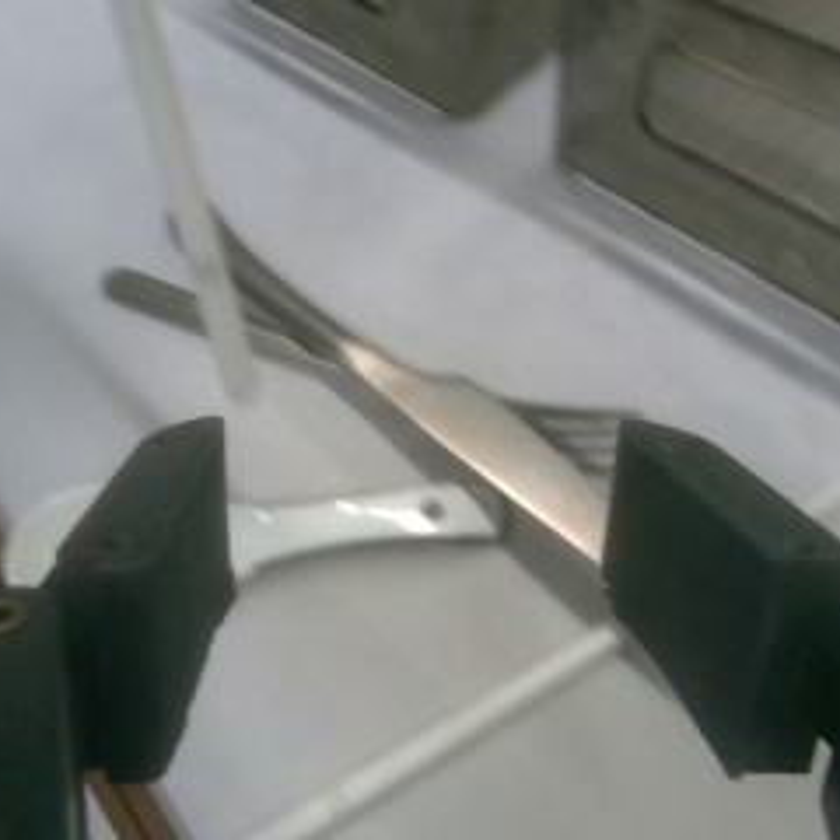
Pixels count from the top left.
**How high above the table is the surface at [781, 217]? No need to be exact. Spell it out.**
twenty-eight millimetres

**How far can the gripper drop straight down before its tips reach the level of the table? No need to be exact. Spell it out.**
one hundred one millimetres

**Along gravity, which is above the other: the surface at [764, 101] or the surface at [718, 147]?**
the surface at [764, 101]

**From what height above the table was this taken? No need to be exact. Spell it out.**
two hundred three millimetres

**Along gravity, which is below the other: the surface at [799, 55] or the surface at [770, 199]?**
the surface at [770, 199]

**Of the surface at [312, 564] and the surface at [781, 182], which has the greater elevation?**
the surface at [781, 182]

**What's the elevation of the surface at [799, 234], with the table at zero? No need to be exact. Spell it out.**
twenty-six millimetres

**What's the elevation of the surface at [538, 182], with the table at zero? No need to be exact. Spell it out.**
zero millimetres

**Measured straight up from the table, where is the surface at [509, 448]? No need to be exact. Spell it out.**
seventeen millimetres

